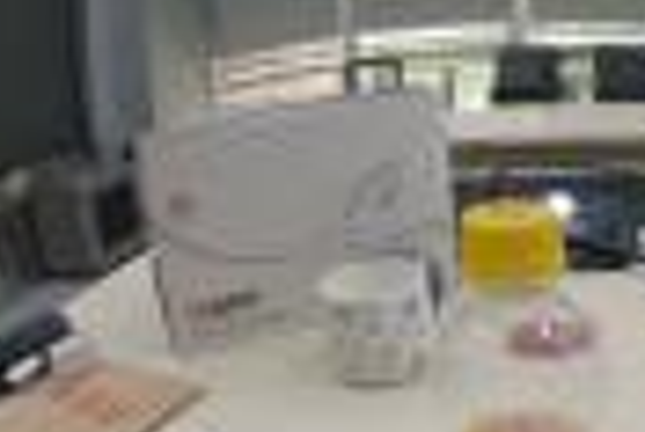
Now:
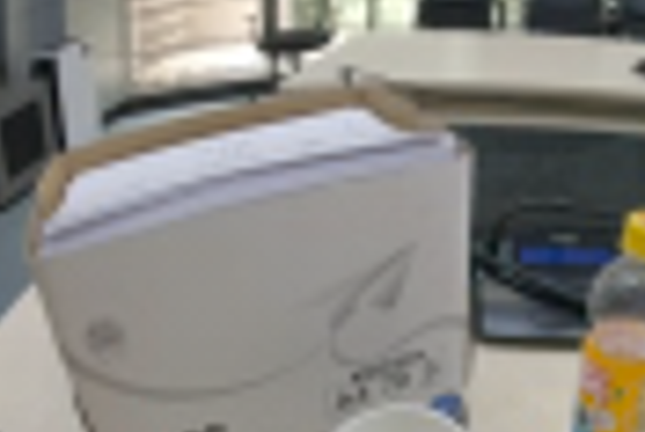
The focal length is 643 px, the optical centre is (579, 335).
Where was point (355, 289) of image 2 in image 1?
[361, 187]
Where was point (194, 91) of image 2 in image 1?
hidden
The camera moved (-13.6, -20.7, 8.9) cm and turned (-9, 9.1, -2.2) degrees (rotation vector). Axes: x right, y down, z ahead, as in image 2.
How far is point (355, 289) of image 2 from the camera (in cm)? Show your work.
Match in image 1: (361, 187)
Lens distortion: too large to triangulate
Depth ≈ 42.4 cm
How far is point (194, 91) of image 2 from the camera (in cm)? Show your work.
Match in image 1: hidden, so can't triangulate
Depth ≈ 388.1 cm
